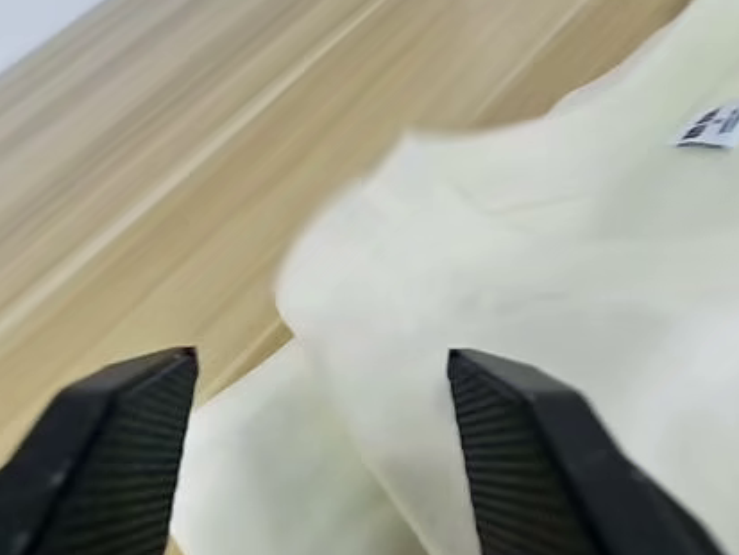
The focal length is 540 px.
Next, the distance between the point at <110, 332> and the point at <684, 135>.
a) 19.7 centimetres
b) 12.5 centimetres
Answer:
a) 19.7 centimetres
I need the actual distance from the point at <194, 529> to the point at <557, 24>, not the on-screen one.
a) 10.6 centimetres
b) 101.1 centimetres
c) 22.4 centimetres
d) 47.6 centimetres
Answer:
c) 22.4 centimetres
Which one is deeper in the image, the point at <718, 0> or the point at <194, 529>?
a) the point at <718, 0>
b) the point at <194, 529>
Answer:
a) the point at <718, 0>
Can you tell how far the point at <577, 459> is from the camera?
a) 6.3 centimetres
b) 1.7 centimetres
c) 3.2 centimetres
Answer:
a) 6.3 centimetres
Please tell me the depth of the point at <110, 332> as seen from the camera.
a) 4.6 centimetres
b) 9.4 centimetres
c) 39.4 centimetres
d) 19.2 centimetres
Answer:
d) 19.2 centimetres
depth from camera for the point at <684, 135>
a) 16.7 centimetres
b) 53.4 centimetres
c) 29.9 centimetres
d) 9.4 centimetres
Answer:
a) 16.7 centimetres
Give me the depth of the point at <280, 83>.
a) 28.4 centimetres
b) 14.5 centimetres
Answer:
a) 28.4 centimetres
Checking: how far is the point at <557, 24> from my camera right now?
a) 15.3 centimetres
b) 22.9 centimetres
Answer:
b) 22.9 centimetres
